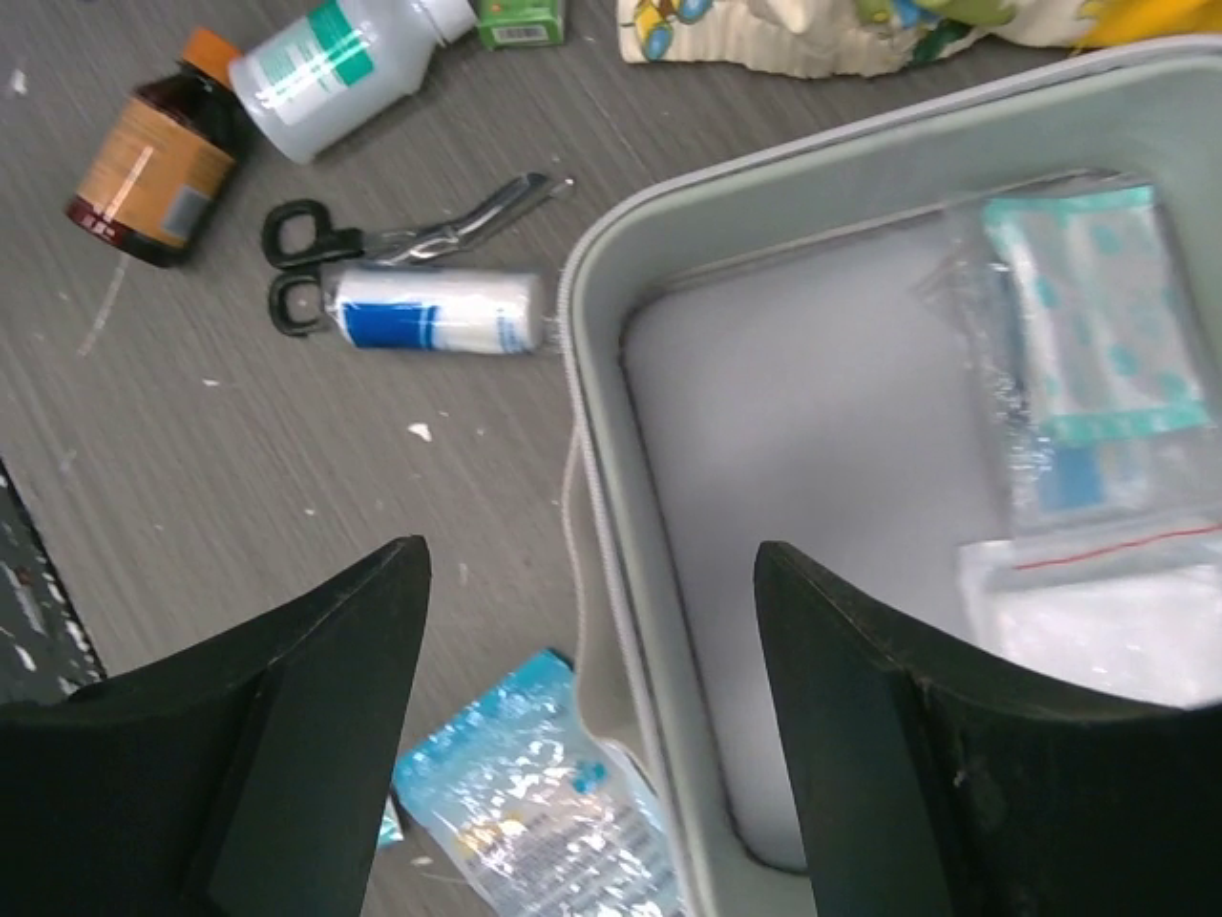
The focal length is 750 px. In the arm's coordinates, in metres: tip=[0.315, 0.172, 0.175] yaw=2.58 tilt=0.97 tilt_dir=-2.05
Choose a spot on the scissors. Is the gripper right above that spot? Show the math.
Scissors: pixel (417, 243)
Spot straight below the gripper: (628, 549)
Offset right in the picture ≈ -0.098 m
Offset up in the picture ≈ 0.132 m
Picture right, in the arm's axes = (cos(yaw), sin(yaw)) = (cos(2.58), sin(2.58)) = (-0.846, 0.533)
Picture up, in the arm's axes = (-sin(yaw), cos(yaw)) = (-0.533, -0.846)
Move = offset right * picture right + offset up * picture up = -0.098 * (-0.846, 0.533) + 0.132 * (-0.533, -0.846) = (0.013, -0.164) m
Goal = tip + move = (0.315, 0.172) + (0.013, -0.164) = (0.328, 0.008) m
Distance to move = sqrt(0.013^2 + (-0.164)^2) = 0.165 m
Lined up (within 0.02 m)? 0.165 >= 0.02, so no
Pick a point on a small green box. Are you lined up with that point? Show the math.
Small green box: pixel (531, 29)
Spot straight below the gripper: (628, 549)
Offset right in the picture ≈ -0.044 m
Offset up in the picture ≈ 0.217 m
Picture right, in the arm's axes = (cos(yaw), sin(yaw)) = (cos(2.58), sin(2.58)) = (-0.846, 0.533)
Picture up, in the arm's axes = (-sin(yaw), cos(yaw)) = (-0.533, -0.846)
Move = offset right * picture right + offset up * picture up = -0.044 * (-0.846, 0.533) + 0.217 * (-0.533, -0.846) = (-0.078, -0.207) m
Goal = tip + move = (0.315, 0.172) + (-0.078, -0.207) = (0.237, -0.035) m
Distance to move = sqrt((-0.078)^2 + (-0.207)^2) = 0.221 m
Lined up (within 0.02 m)? 0.221 >= 0.02, so no
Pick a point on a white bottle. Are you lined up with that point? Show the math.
White bottle: pixel (319, 77)
Spot straight below the gripper: (628, 549)
Offset right in the picture ≈ -0.126 m
Offset up in the picture ≈ 0.187 m
Picture right, in the arm's axes = (cos(yaw), sin(yaw)) = (cos(2.58), sin(2.58)) = (-0.846, 0.533)
Picture up, in the arm's axes = (-sin(yaw), cos(yaw)) = (-0.533, -0.846)
Move = offset right * picture right + offset up * picture up = -0.126 * (-0.846, 0.533) + 0.187 * (-0.533, -0.846) = (0.007, -0.225) m
Goal = tip + move = (0.315, 0.172) + (0.007, -0.225) = (0.322, -0.053) m
Distance to move = sqrt(0.007^2 + (-0.225)^2) = 0.225 m
Lined up (within 0.02 m)? 0.225 >= 0.02, so no
